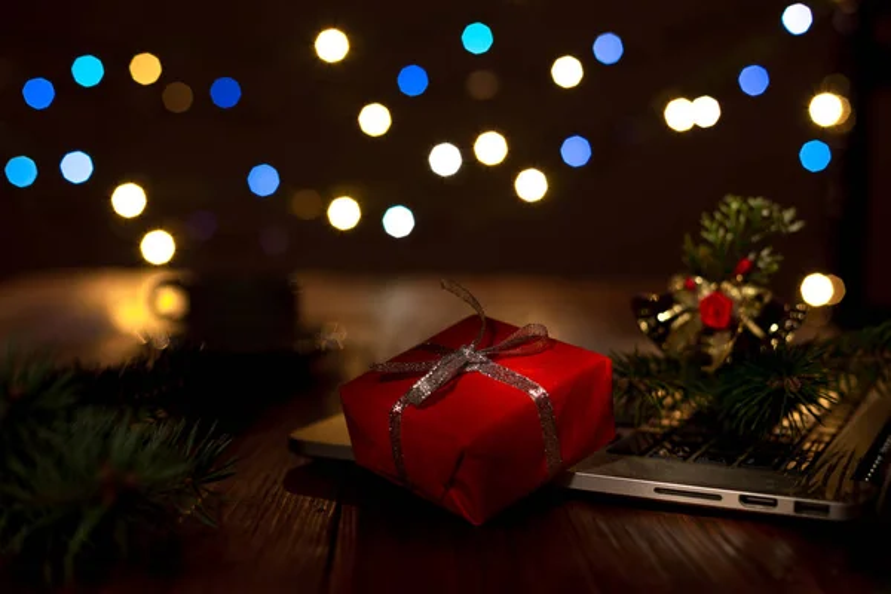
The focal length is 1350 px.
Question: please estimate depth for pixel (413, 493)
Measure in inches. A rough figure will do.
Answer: Approx. 21 inches.

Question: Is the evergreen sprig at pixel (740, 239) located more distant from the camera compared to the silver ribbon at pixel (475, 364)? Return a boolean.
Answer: True

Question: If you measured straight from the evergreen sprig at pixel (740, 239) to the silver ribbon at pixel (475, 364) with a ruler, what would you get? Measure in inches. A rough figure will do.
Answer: Approx. 6 inches.

